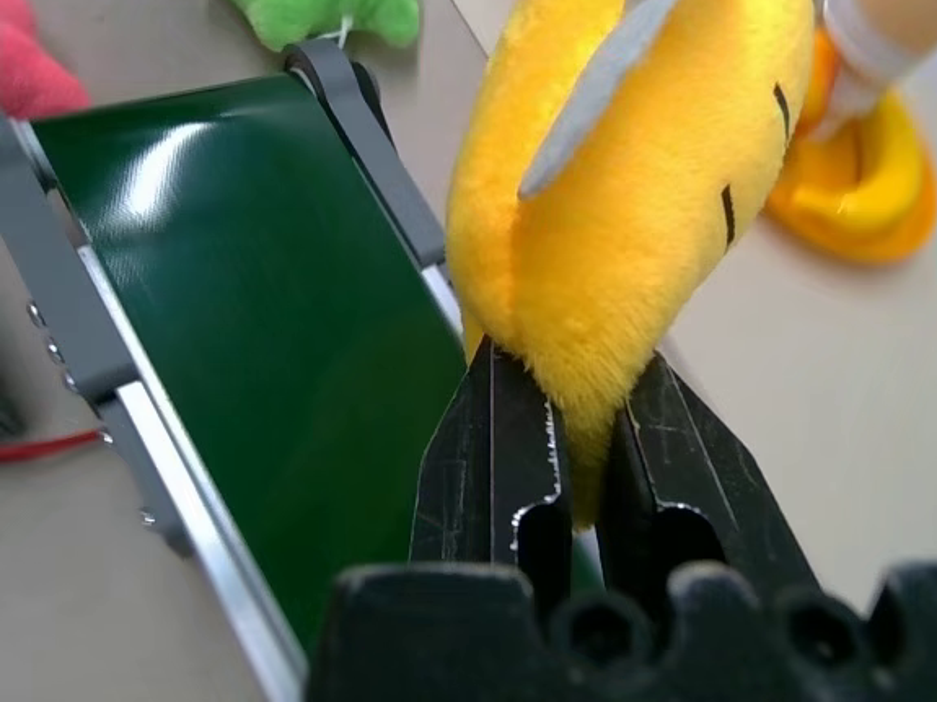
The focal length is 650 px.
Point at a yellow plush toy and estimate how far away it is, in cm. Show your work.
Position in the image: (642, 95)
Endpoints: (471, 125), (730, 244)
Span in pixels = √((730 - 471)² + (244 - 125)²) = 285 px
Physical span ≈ 3.9 cm
Depth = focal length · physical span / span in pixels = 650 · 3.9 / 285 = 8.9 cm
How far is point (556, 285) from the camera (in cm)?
7.5
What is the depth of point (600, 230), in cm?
7.6
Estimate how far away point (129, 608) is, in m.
0.191
